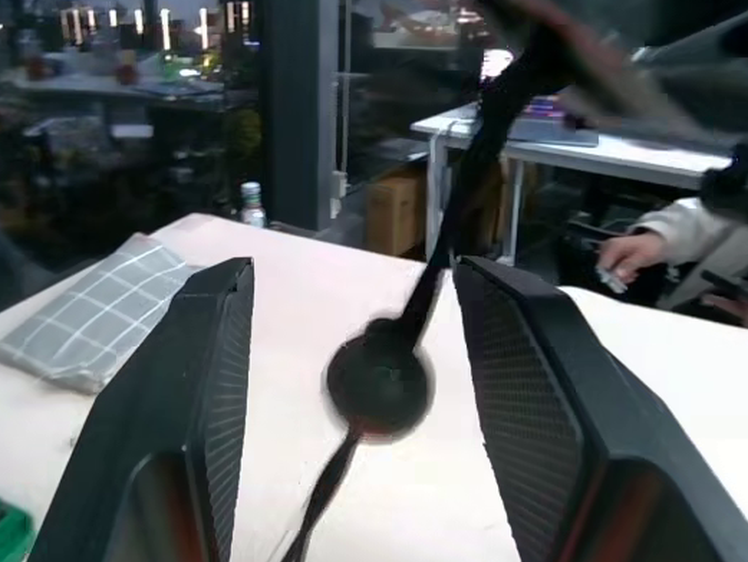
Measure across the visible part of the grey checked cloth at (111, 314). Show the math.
Physical span ≈ 19.6 cm
Opposite edges: (38, 376), (179, 258)
Apparent span = sqrt((179 - 38)^2 + (376 - 258)^2) = 184 px
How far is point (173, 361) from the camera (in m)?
0.070
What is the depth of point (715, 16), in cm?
8.9
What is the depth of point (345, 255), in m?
0.765
